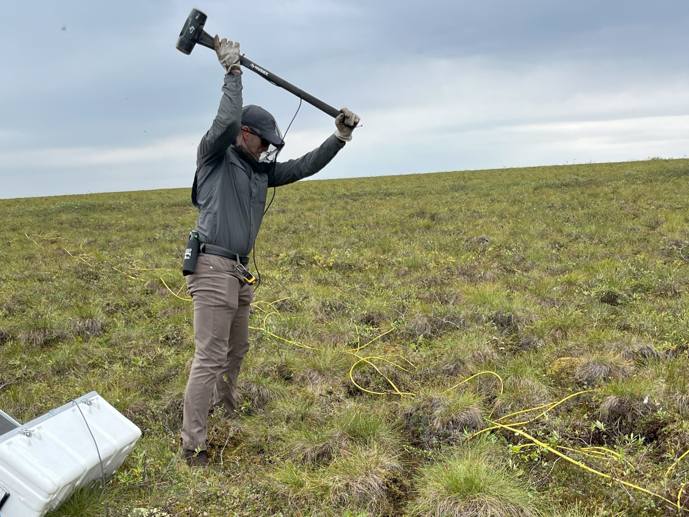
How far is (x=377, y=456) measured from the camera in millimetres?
4124

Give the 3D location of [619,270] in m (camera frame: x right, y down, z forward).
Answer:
(4.49, 0.20, 8.76)

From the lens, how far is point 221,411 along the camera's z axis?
4942 millimetres

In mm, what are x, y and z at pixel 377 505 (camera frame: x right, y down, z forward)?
(233, 1739, 3764)

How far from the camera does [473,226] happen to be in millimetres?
13949

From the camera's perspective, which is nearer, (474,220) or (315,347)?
(315,347)

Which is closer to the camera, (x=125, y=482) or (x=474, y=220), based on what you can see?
(x=125, y=482)

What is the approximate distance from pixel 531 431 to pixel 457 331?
2.27m

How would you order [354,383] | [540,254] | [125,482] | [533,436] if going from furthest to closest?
[540,254] > [354,383] > [533,436] > [125,482]

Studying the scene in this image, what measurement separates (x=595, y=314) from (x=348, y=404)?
12.4 feet

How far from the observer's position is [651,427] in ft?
14.6

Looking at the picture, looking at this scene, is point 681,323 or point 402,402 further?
point 681,323

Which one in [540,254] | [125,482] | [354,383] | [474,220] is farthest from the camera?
[474,220]

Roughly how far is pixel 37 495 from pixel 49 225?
17.3m

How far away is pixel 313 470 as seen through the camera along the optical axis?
419 centimetres

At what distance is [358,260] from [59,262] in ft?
23.0

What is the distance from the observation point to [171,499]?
3.69 metres

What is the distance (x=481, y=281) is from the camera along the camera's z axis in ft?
29.3

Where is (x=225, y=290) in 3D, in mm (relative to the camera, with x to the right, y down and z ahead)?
(-960, 260, 4226)

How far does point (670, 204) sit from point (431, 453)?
13.9 m

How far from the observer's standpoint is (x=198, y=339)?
14.0 feet

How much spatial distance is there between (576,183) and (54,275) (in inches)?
756

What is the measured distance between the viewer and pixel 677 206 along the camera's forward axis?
1461 cm
